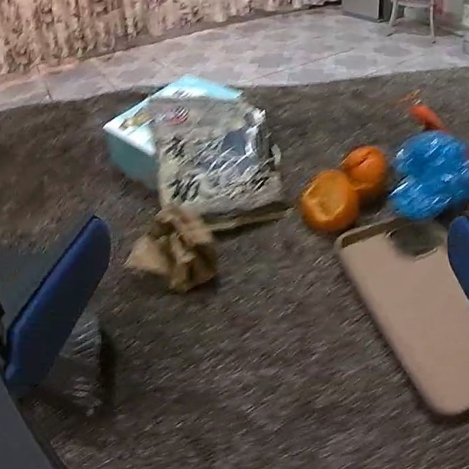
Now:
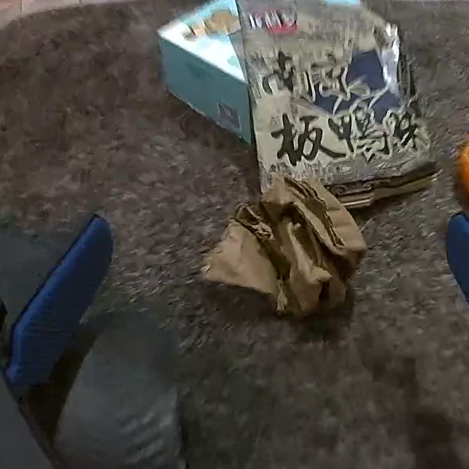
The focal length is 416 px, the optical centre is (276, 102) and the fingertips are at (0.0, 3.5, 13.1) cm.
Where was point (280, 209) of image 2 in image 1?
[167, 225]
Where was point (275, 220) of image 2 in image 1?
[166, 232]
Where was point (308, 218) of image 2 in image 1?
[180, 227]
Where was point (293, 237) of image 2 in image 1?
[175, 241]
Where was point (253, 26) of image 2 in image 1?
[158, 119]
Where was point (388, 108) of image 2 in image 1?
[247, 166]
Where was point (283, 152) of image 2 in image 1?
[175, 196]
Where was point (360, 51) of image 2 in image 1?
[232, 130]
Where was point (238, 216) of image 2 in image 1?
[149, 232]
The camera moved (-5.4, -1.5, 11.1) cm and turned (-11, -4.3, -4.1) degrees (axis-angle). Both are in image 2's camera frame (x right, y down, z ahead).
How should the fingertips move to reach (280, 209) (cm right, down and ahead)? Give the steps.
In image 1: (167, 225)
Lens distortion: too large to triangulate
Depth: about 14.4 cm
Right of the camera = (x - centre x) * depth / focal length = (280 - 276) * 14.4 / 416 = 0.1 cm
Down from the camera = (y - centre y) * depth / focal length = (209 - 102) * 14.4 / 416 = 3.7 cm
Offset = (right, down, depth) - fingertips = (0.1, 3.7, 14.4) - (0.0, 3.5, 13.1) = (0.1, 0.2, 1.3) cm
Would closing now pinch that exact spot? maybe
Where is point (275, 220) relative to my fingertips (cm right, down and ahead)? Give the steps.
In image 1: (166, 232)
Lens distortion: too large to triangulate
Depth: about 14.9 cm
Right of the camera: about 0.0 cm
Down from the camera: about 4.4 cm
Offset = (right, down, depth) - fingertips = (0.0, 4.4, 14.9) - (0.0, 3.5, 13.1) = (0.0, 0.9, 1.8) cm
Would closing now pinch that exact spot? no
